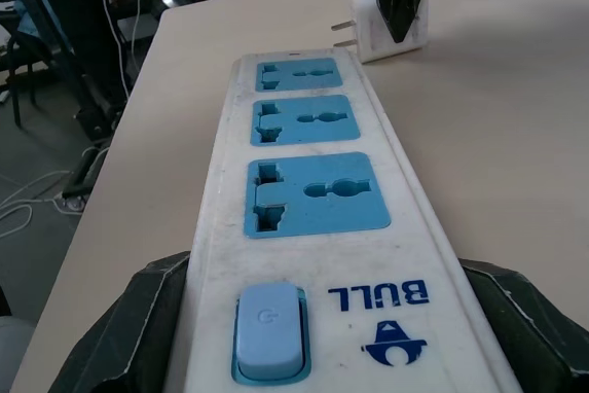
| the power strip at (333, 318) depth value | 6.9 cm |
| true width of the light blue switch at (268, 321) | 1.1 cm |
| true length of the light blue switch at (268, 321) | 1.6 cm |
